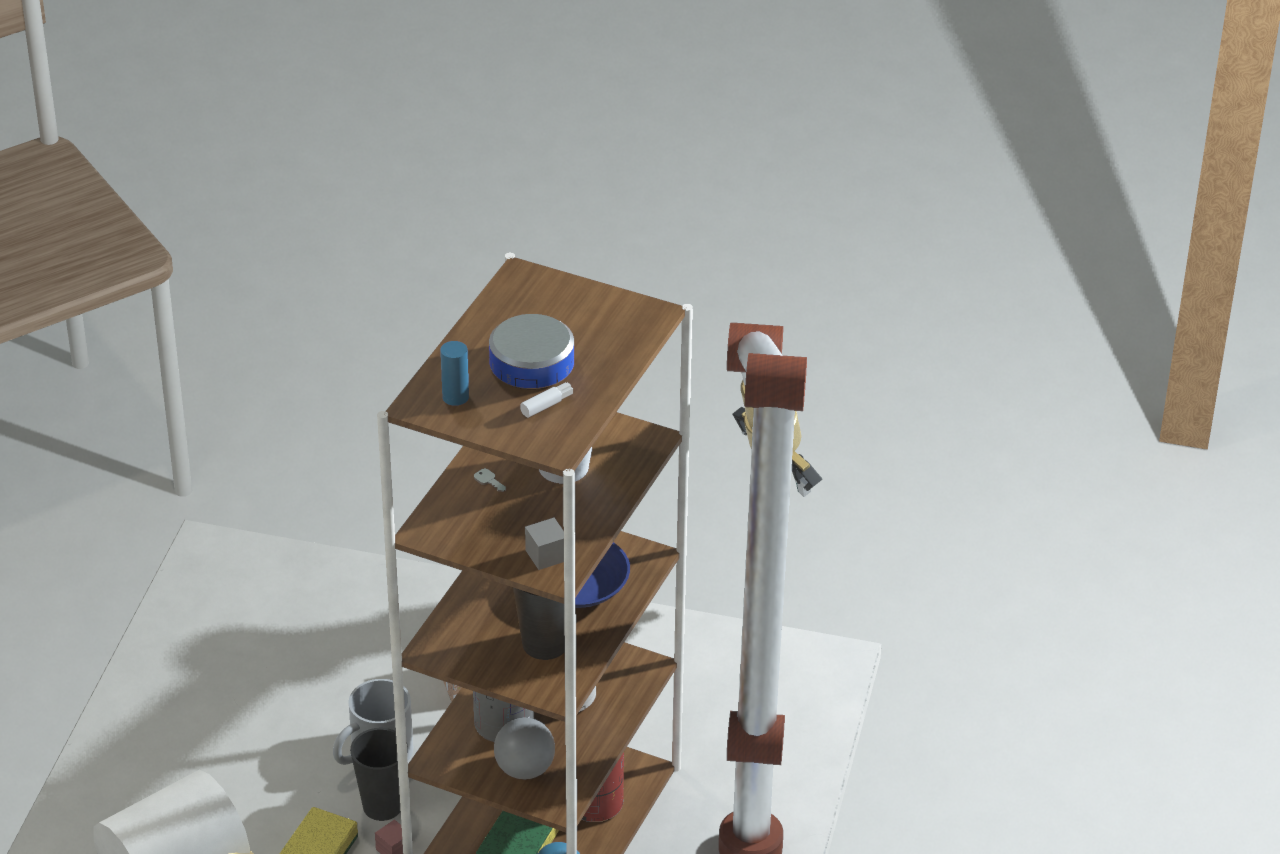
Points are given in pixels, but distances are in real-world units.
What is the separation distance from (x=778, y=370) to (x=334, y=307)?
2.29 m

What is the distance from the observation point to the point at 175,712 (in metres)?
3.75

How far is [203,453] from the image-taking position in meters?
5.11

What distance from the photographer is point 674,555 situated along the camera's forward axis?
11.332 feet

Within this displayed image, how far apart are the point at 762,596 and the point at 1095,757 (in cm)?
140.5

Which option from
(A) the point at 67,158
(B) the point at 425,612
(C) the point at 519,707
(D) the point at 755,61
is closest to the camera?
(C) the point at 519,707

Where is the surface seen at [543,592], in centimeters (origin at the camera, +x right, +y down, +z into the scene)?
(-9.7, 16.6, 316.4)

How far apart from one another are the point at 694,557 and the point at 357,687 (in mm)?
1335

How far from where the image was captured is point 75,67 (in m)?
5.95

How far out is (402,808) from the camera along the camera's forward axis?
11.389 ft

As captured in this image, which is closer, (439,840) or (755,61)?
(439,840)

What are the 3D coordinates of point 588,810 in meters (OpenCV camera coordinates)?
(-0.059, 0.438, 3.595)

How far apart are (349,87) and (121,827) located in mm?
3033

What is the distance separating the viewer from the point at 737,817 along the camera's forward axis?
3.54 metres

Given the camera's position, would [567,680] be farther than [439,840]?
No

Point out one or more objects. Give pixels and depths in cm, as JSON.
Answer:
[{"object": "ball", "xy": [524, 748], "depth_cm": 338.6}, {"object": "cup", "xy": [377, 772], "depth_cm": 355.5}]

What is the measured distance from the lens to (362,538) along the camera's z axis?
16.278 ft

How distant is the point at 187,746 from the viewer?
3708 mm
